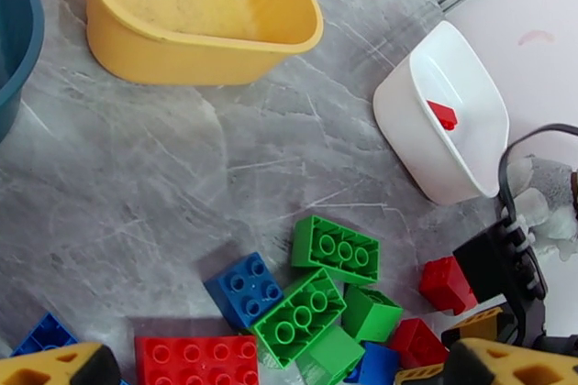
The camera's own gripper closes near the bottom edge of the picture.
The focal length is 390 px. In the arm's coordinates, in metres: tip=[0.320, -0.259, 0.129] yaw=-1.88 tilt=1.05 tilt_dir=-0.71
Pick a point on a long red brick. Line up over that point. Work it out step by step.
Long red brick: pixel (195, 366)
Going straight down, the gripper lands at: (168, 352)
Offset right in the picture: about 0.015 m
Offset up in the picture: about -0.006 m
Picture right, in the arm's axes = (cos(yaw), sin(yaw)) = (cos(-1.88), sin(-1.88)) = (-0.304, -0.953)
Picture up, in the arm's axes = (-sin(yaw), cos(yaw)) = (0.953, -0.304)
Move = offset right * picture right + offset up * picture up = 0.015 * (-0.304, -0.953) + (-0.006) * (0.953, -0.304) = (-0.010, -0.012) m
Target = tip + move = (0.320, -0.259) + (-0.010, -0.012) = (0.310, -0.271) m
Distance to move = sqrt((-0.010)^2 + (-0.012)^2) = 0.016 m
Lined up already (within 0.02 m)? 0.016 < 0.02, so yes
